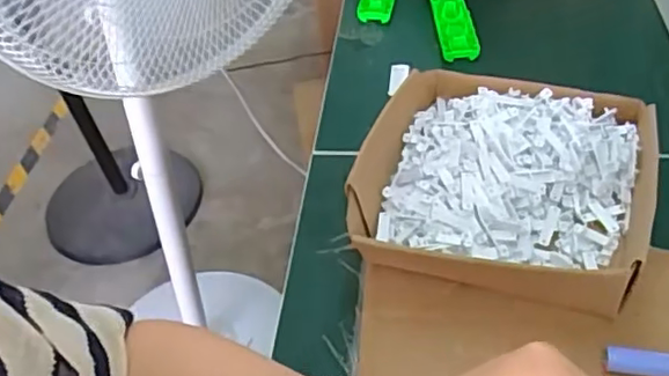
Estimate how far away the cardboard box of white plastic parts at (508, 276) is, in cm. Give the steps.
Opposite edges: (358, 152), (655, 214)
Real size ≈ 26.1 cm
Size in pixels = √((655 - 358)² + (214 - 152)²) = 303 px
Focal length ≈ 670 px
Distance = focal length · real size / size in pixels = 670 · 26.1 / 303 = 57.7 cm
